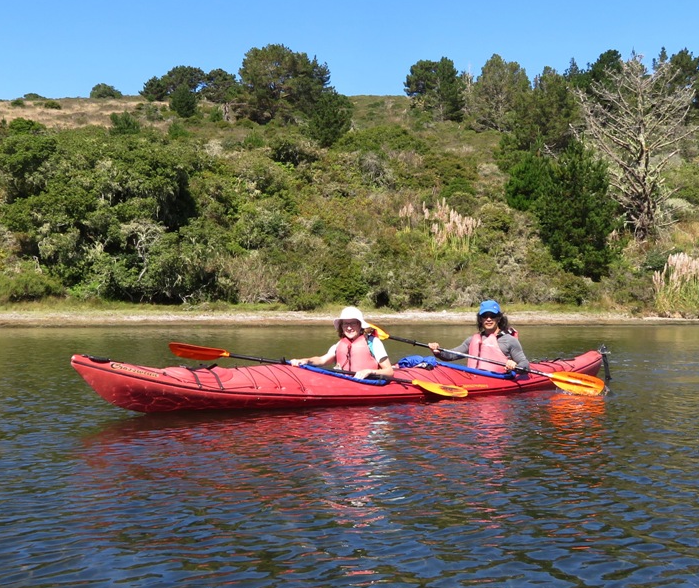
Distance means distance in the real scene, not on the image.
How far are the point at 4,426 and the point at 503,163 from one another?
4129 cm

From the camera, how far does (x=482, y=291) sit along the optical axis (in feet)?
109

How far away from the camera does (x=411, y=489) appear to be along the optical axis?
7.71 metres

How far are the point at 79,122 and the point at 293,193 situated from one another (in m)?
26.7

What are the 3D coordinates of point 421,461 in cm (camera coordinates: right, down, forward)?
(79, 184, 889)

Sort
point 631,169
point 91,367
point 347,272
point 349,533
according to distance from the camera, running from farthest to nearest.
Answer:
1. point 631,169
2. point 347,272
3. point 91,367
4. point 349,533

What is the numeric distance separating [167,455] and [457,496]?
3.48 meters

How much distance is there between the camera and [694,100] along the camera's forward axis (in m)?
64.0

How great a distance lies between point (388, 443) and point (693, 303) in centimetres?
2540

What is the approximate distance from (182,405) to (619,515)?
6.51 meters

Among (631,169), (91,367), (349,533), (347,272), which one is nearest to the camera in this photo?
(349,533)

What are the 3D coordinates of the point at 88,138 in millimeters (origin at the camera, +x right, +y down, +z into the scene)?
(-11182, -6661, 34894)

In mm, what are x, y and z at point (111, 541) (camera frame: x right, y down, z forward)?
(-1808, 1881, 6150)

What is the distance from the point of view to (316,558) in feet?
19.1

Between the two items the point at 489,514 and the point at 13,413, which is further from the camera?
the point at 13,413

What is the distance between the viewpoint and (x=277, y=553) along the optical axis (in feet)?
19.4

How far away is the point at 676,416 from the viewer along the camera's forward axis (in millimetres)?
11904

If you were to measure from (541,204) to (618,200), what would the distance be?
5.52 m

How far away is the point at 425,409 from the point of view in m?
12.4

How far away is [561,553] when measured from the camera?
19.6 ft

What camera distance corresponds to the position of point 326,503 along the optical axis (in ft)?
23.6

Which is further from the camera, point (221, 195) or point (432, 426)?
point (221, 195)

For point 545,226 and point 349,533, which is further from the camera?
point 545,226
